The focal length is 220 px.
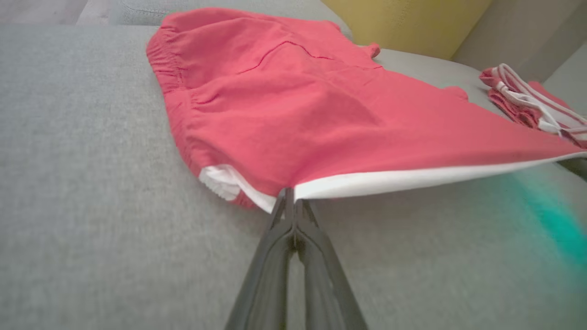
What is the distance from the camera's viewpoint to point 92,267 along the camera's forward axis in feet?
0.304

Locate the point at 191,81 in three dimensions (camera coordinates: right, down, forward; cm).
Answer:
(-7.7, -7.2, 16.9)

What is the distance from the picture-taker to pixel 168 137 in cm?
14.3

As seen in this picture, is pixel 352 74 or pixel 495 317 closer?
pixel 495 317

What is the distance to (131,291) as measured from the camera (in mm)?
92

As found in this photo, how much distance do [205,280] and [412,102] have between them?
225mm

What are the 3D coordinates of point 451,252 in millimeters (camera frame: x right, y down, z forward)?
(105, 52, 146)

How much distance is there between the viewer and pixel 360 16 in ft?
1.993

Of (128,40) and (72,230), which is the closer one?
(72,230)

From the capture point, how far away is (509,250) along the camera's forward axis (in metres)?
0.162

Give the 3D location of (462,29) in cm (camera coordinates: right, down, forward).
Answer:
(46.9, -40.6, 59.6)

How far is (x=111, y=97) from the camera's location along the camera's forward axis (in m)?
0.154

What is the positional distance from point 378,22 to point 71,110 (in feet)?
2.183

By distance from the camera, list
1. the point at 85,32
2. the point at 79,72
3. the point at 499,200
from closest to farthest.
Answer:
1. the point at 79,72
2. the point at 499,200
3. the point at 85,32

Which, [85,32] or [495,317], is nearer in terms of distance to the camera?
[495,317]

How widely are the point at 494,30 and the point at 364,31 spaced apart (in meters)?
0.366

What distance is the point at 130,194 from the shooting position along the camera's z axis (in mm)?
115

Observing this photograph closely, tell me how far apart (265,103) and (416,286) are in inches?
5.81

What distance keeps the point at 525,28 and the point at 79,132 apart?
90.3 cm

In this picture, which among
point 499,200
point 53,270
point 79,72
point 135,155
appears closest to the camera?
point 53,270

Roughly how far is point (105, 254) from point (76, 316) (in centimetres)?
2.5

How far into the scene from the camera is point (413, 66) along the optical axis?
0.357 meters

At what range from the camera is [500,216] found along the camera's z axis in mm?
179
